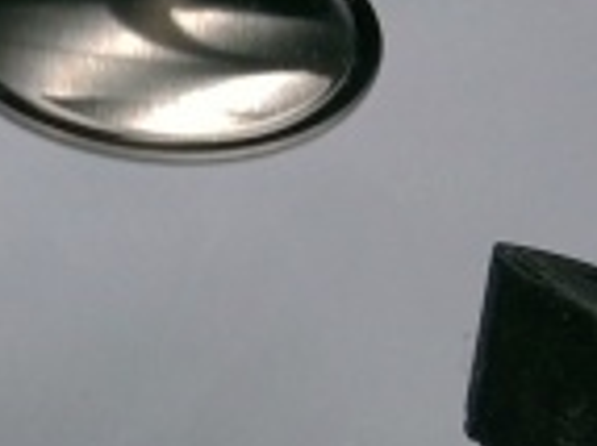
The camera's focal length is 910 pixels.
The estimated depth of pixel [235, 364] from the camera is 21.7 centimeters.
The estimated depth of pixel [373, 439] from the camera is 21.2 centimeters.
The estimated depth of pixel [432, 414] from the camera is 22.1 centimeters.
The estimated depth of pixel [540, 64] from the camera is 33.1 centimeters.
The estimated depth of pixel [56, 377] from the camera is 20.2 centimeters.
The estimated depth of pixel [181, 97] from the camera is 27.4 centimeters.
